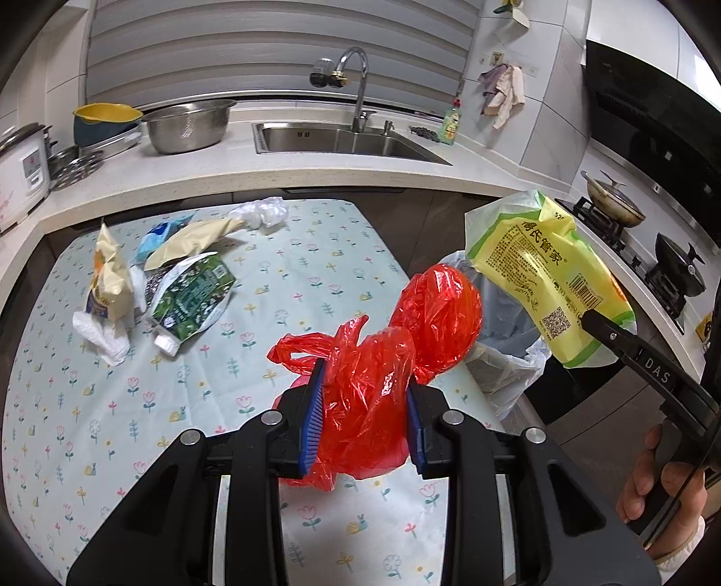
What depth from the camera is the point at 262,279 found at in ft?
1.19

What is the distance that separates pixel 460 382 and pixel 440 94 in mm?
1335

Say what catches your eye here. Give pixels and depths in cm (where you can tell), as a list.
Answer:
- cream-coloured bag (194, 239): 30.5 cm
- crumpled red plastic bag (397, 334): 12.0 cm
- green-and-white pouch (192, 295): 27.6 cm
- yellow snack wrapper (106, 280)

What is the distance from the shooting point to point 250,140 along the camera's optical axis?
62.8cm

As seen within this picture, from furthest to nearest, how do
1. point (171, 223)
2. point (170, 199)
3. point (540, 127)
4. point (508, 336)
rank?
point (540, 127), point (508, 336), point (170, 199), point (171, 223)

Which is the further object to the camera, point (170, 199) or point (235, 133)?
point (235, 133)

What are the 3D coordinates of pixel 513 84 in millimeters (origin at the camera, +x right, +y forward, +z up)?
(611, 753, 835)

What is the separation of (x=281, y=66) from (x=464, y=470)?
1181mm

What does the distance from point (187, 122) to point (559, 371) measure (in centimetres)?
147.8

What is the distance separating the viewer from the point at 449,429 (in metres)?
0.07

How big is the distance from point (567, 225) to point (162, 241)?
0.48m

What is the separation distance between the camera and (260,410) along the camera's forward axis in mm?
236

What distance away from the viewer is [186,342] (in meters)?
0.27

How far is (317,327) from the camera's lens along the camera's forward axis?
320 mm

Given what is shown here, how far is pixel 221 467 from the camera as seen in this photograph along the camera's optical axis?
2.41 inches

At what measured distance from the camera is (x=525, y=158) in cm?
88.6

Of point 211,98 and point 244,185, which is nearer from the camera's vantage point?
point 244,185

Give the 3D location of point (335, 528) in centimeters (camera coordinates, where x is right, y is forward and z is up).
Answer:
(-2.2, 16.8, -19.5)
